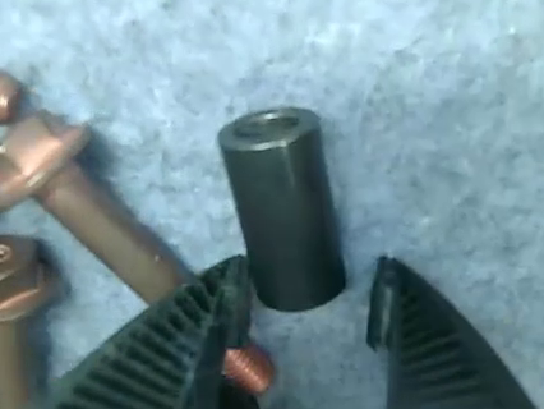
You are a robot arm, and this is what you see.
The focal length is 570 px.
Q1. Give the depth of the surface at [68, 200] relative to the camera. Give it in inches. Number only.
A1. 4.1

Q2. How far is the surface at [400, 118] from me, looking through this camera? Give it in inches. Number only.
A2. 4.1

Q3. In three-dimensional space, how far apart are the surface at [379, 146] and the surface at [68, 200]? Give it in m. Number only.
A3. 0.058

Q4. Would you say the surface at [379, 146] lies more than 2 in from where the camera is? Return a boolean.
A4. true

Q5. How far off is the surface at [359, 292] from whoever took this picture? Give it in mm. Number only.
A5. 123

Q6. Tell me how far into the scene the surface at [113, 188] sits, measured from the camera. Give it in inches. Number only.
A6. 4.5

